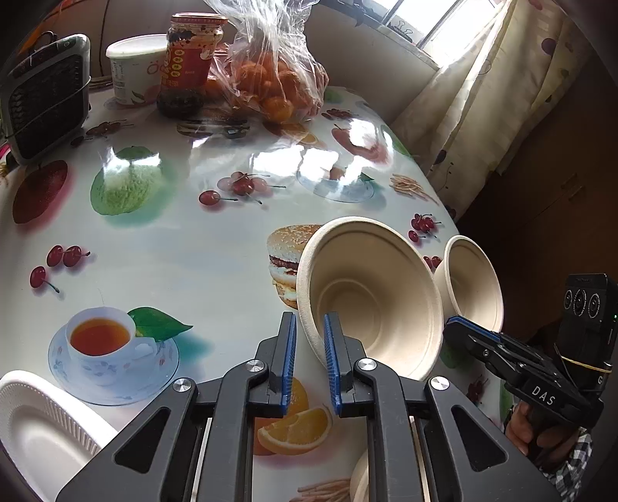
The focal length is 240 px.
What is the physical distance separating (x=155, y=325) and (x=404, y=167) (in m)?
0.401

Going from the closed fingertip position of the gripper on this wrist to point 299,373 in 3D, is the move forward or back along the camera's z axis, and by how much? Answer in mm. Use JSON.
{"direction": "forward", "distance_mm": 25}

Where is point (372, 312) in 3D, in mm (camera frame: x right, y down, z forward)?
(57, 47, 198)

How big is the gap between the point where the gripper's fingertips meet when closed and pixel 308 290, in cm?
1.7

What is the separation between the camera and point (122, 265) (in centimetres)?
13.5

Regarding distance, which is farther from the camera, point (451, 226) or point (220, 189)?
point (451, 226)

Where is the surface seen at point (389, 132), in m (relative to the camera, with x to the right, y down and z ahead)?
(0.162, -0.251, 0.402)

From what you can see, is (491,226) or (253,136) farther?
(491,226)

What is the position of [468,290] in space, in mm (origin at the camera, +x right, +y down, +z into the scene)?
(218, 42, 266)

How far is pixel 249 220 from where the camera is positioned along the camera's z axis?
0.651ft

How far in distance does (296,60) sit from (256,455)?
16.81 inches

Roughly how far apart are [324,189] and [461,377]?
0.279m

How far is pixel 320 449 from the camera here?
5.20 inches

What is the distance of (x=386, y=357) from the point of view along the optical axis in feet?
0.561

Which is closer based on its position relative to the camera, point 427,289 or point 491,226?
point 427,289

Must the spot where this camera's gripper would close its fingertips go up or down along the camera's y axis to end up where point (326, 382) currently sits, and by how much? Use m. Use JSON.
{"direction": "down", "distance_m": 0.057}

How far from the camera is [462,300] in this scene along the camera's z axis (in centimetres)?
26.4

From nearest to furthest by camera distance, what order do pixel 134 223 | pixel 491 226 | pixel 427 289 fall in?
pixel 134 223 < pixel 427 289 < pixel 491 226

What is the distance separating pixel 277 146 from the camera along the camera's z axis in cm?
26.3

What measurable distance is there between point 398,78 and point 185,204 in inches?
25.98

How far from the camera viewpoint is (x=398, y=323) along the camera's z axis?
18.7cm

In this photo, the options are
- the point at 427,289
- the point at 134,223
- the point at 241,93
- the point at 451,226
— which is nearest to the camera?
the point at 134,223

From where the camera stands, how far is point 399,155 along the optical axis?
0.371 meters

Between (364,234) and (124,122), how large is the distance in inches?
12.03

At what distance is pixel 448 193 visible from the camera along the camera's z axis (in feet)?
1.614

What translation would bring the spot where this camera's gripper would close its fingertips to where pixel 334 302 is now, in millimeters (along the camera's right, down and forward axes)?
(22, 0, 57)

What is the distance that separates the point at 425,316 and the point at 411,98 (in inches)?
27.11
